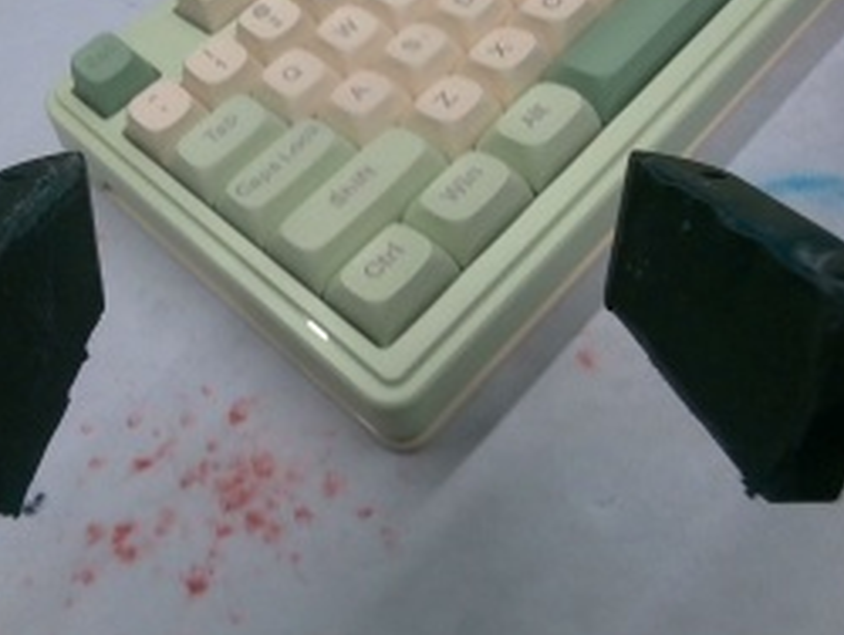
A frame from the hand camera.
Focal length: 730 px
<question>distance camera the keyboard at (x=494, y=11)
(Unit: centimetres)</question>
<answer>Its depth is about 17.8cm.</answer>
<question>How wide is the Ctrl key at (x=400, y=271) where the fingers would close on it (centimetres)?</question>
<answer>2.2cm</answer>
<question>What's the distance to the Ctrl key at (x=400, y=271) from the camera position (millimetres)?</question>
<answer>Estimated at 142mm.</answer>
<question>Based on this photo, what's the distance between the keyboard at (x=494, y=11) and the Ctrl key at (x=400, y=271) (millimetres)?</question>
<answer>Roughly 77mm in a straight line.</answer>
